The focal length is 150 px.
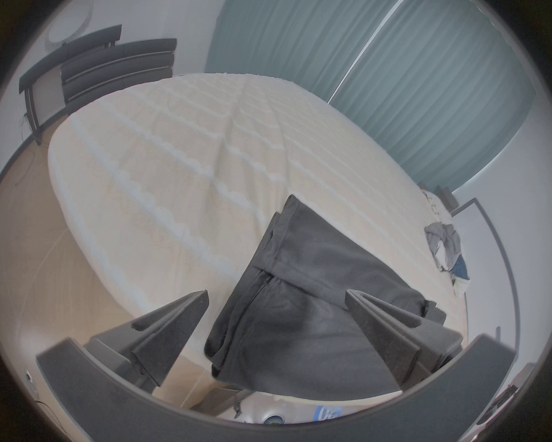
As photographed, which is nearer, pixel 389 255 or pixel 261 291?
pixel 261 291

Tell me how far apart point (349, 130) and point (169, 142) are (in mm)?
846

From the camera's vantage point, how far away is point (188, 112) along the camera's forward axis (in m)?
0.225

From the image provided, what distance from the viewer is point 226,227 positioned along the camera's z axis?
157 millimetres

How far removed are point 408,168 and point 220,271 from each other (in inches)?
75.80

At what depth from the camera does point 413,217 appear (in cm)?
48.8

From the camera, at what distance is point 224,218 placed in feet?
0.530

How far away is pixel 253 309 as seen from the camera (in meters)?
0.121

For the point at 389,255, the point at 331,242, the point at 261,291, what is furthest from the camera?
the point at 389,255

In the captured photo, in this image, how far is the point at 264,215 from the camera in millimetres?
186

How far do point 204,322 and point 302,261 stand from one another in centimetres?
11.4

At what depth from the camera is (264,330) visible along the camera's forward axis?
115mm

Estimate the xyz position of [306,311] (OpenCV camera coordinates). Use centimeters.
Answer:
(3.2, 9.2, 13.6)

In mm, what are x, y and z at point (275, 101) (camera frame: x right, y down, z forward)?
(2, -419, 438)

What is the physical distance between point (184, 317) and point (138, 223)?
117mm

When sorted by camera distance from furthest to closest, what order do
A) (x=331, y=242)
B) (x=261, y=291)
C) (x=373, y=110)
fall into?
(x=373, y=110) > (x=331, y=242) > (x=261, y=291)

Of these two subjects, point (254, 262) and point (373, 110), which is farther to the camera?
point (373, 110)

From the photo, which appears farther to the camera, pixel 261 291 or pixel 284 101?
pixel 284 101

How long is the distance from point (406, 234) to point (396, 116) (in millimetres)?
1388

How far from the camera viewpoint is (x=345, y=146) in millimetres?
476

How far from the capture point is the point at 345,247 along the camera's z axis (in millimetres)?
200

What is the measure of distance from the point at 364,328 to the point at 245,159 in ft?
0.788

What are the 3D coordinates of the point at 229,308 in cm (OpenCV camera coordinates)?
(-4.1, 7.7, 11.7)
